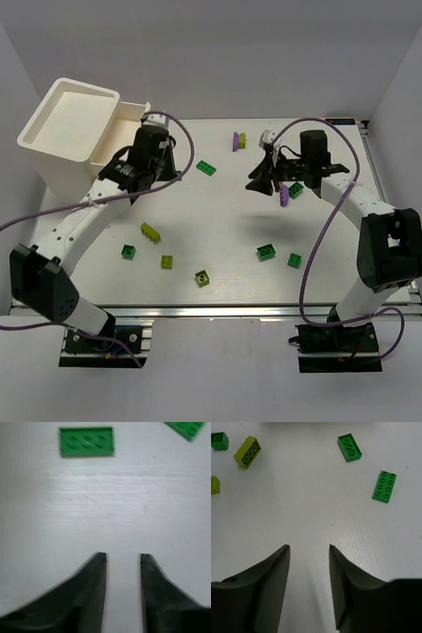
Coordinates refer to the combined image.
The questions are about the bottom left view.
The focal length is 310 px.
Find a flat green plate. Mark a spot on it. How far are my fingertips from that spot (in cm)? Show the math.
Where the fingertips would meet: at (122, 559), depth: about 14.9 cm
Flat green plate: at (86, 441), depth: about 36.5 cm
Forward = object depth - fingertip depth = 36.5 - 14.9 = 21.6 cm
Right of the fingertips: about -5.1 cm
Down from the fingertips: about -11.6 cm
Distance = sqrt(forward^2 + right^2 + down^2) = sqrt(21.6^2 + (-5.1)^2 + (-11.6)^2) = 25.0 cm
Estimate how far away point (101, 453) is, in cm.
36.3
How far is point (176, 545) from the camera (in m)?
0.378
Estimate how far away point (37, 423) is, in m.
0.365
